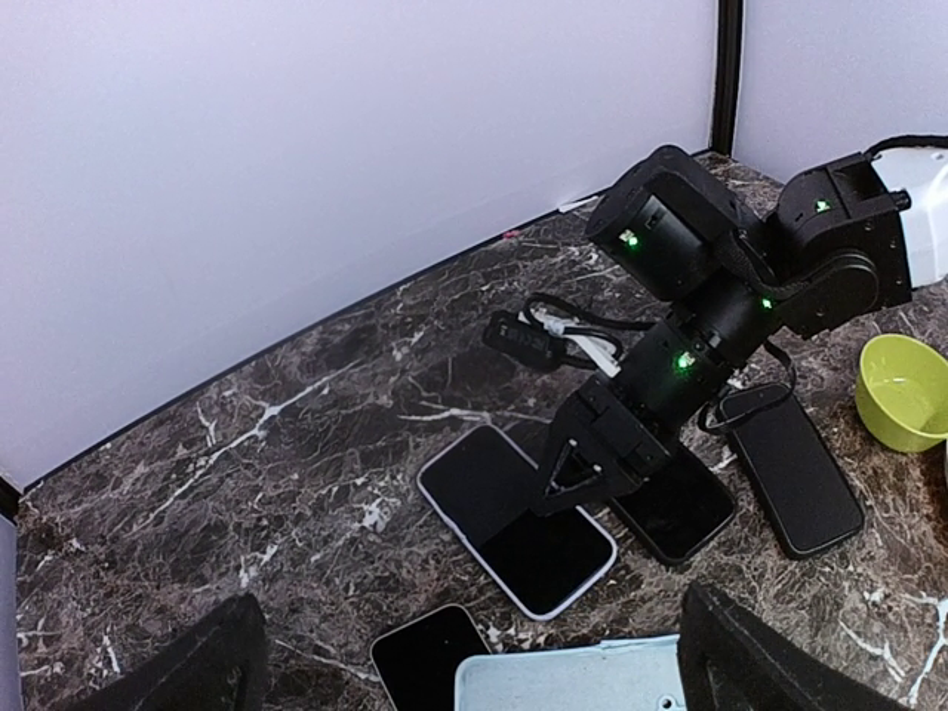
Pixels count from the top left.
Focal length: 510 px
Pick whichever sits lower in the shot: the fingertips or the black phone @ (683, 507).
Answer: The fingertips
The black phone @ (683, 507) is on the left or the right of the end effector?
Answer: Right
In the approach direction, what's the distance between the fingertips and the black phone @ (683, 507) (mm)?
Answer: 192 mm
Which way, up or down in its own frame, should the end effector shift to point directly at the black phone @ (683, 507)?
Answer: Down
